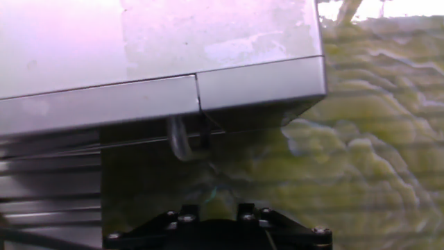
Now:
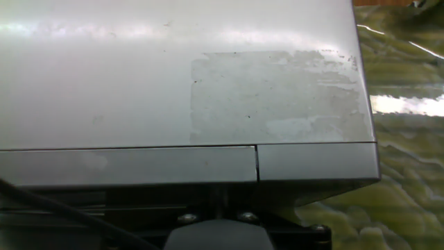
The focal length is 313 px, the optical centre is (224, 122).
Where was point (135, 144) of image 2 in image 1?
[72, 86]
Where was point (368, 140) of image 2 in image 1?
[313, 54]
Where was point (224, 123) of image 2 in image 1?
[160, 53]
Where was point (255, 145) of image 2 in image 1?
[195, 74]
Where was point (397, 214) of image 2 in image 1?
[386, 124]
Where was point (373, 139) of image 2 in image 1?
[319, 52]
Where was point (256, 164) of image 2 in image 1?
[197, 93]
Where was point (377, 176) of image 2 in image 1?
[323, 91]
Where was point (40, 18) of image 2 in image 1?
out of view
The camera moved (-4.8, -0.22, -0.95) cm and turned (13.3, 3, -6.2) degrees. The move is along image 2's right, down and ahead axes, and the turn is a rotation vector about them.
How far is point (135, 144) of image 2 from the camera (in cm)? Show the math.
Same point in image 1: (72, 86)
Lens distortion: small
Corrected for the turn = (72, 86) rotated by (-13.3, -3, 6.2) degrees = (53, 141)
Shift in x = 53 - 135 = -82 px
Pixels from centre = 53 - 224 = -171 px
Depth = (focal length × move right - pixels from centre × move ahead) / shift = (313 × (-4.8) - (-171) × (-0.95)) / (-82) = (-1502.4 - 162.45) / (-82) = -1664.85 / (-82) = 20.3 cm
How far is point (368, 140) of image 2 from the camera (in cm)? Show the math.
Same point in image 1: (313, 54)
Lens distortion: small
Corrected for the turn = (313, 54) rotated by (-13.3, -3, 6.2) degrees = (297, 137)
Shift in x = 297 - 368 = -71 px
Pixels from centre = 297 - 224 = 73 px
Depth = (focal length × move right - pixels from centre × move ahead) / shift = (313 × (-4.8) - 73 × (-0.95)) / (-71) = (-1502.4 - (-69.35)) / (-71) = -1433.05 / (-71) = 20.2 cm
